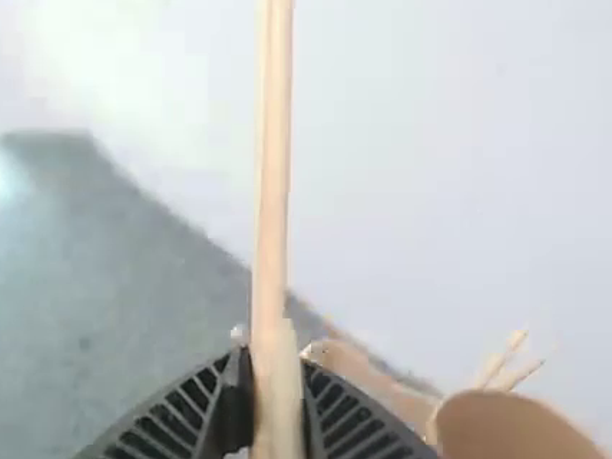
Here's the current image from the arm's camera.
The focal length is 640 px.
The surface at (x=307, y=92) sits 59.3 centimetres from the camera.
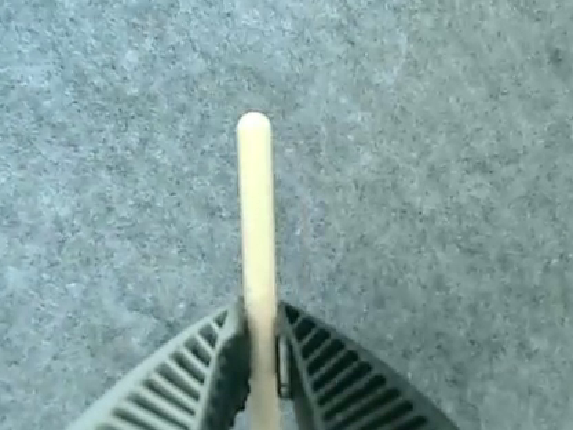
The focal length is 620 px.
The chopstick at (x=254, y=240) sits 12.5 centimetres from the camera.
